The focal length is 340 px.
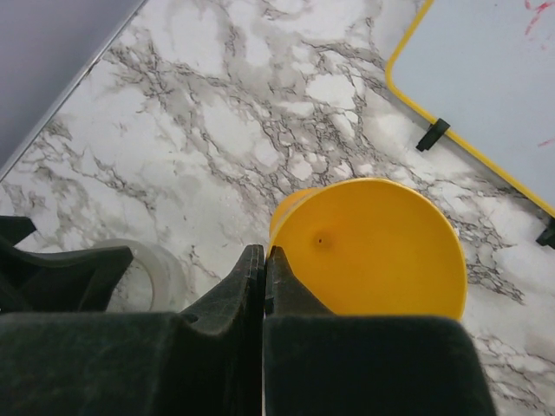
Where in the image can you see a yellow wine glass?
[373, 247]

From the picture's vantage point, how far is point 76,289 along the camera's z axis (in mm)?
189

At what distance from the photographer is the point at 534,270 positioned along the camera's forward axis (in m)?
0.333

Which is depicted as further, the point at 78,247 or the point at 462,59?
the point at 78,247

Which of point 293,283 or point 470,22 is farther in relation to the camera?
point 470,22

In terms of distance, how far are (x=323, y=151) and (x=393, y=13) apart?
185mm

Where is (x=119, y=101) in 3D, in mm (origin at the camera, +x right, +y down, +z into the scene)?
(-197, -133, 412)

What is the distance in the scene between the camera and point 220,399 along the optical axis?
57mm

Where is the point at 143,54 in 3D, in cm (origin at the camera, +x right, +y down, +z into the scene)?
(-17.0, -19.4, 41.9)

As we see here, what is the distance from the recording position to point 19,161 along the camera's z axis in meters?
0.415

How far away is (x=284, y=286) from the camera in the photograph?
0.096m

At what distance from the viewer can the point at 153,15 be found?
0.426 meters

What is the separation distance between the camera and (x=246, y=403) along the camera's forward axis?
7.2 centimetres

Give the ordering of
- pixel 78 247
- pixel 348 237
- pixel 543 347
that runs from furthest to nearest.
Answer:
pixel 78 247 → pixel 543 347 → pixel 348 237

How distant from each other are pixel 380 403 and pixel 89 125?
1.538ft

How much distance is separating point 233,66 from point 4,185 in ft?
1.037

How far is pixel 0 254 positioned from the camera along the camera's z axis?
0.461 ft

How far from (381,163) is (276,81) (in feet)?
0.503
